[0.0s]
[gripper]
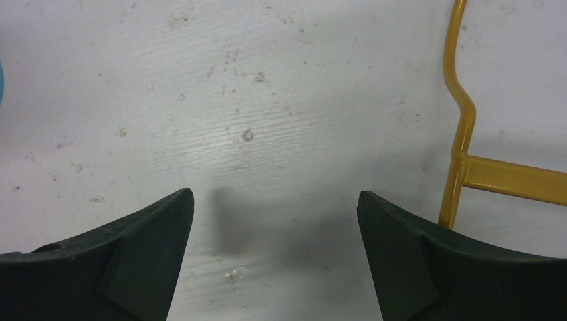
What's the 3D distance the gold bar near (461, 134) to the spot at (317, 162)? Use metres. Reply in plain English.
Somewhere around 0.077 m.
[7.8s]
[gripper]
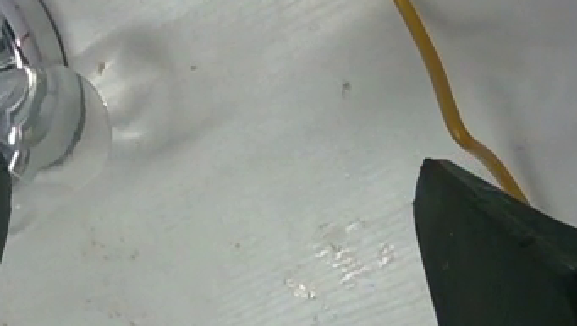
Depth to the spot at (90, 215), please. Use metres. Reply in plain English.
Somewhere near 0.335 m.
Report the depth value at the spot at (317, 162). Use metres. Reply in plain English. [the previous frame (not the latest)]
That's 0.162 m.
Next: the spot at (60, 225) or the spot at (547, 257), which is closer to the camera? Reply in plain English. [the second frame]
the spot at (547, 257)
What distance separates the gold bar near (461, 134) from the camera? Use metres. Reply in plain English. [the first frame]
Somewhere near 0.152 m.
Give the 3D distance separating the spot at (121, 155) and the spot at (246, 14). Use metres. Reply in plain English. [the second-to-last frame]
0.113 m
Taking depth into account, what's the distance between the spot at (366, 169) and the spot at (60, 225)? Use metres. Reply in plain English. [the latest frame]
That's roughly 0.146 m.
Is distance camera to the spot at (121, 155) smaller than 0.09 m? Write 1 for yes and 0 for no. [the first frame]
0
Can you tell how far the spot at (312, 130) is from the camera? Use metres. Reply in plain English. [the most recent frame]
It's about 0.300 m away.
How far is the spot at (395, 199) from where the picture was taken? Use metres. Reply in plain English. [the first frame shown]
Roughly 0.157 m from the viewpoint.
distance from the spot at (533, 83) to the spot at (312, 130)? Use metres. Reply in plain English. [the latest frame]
Approximately 0.085 m.
